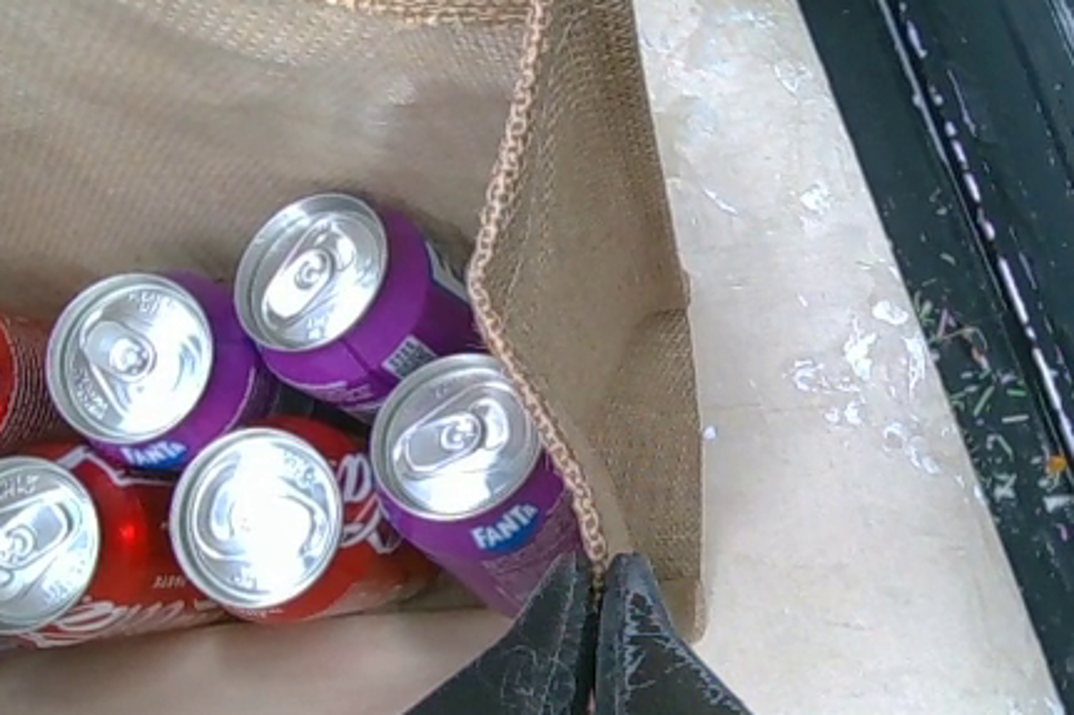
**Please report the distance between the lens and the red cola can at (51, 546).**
29.5 cm.

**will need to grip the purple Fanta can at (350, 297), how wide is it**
6.0 cm.

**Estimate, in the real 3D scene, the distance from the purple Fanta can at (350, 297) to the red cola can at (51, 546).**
12.1 cm.

